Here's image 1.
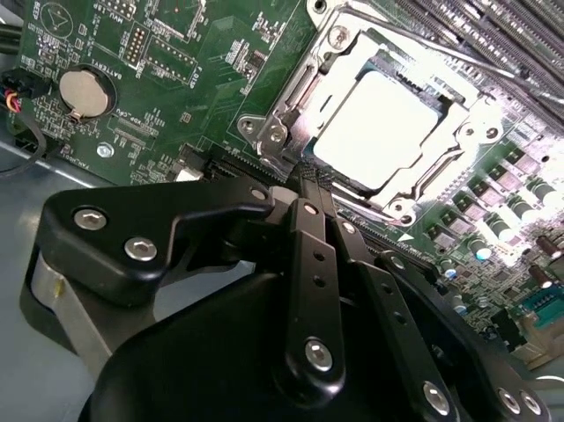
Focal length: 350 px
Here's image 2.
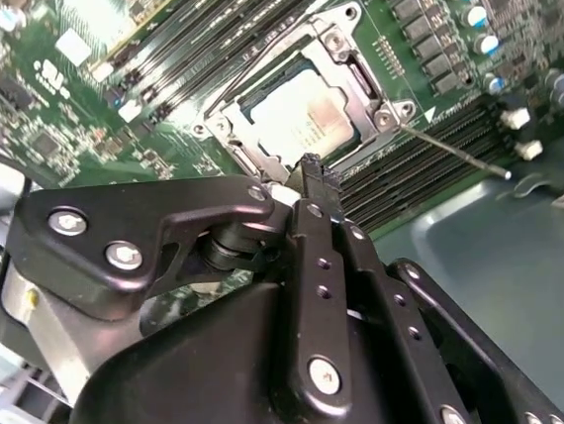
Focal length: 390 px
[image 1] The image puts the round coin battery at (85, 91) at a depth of 5.7in.
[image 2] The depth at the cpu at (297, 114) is 7.7in.
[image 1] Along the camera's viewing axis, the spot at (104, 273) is 2.6in out.
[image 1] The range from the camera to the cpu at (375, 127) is 5.8in.
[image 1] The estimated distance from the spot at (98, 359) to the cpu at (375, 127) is 5.0in.
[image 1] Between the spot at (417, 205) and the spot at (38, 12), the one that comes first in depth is the spot at (38, 12).
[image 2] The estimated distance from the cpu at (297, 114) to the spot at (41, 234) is 5.8in.
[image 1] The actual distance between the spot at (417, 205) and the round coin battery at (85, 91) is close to 6.4in.
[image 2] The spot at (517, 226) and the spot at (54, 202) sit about 7.9in from each other.
